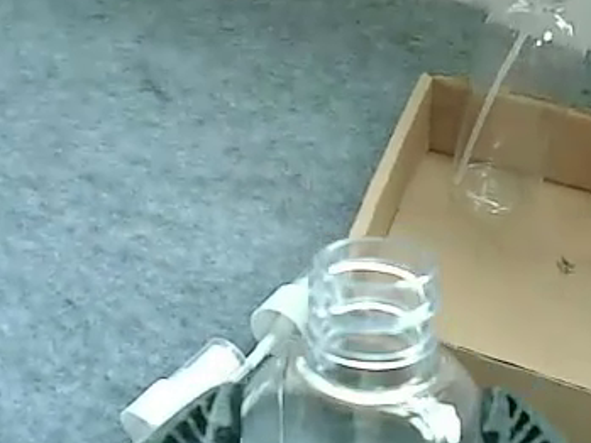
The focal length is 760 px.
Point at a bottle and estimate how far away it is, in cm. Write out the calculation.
Position in the image: (529, 51)
Opposite edges: (486, 20), (580, 43)
Apparent size = sqrt((580 - 486)^2 + (43 - 20)^2) = 97 px
True size: about 3.9 cm
Depth = focal length * true size / apparent size = 760 * 3.9 / 97 = 30.6 cm
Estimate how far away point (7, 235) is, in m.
0.307
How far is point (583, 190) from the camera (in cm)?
36.6
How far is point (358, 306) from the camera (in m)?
0.115
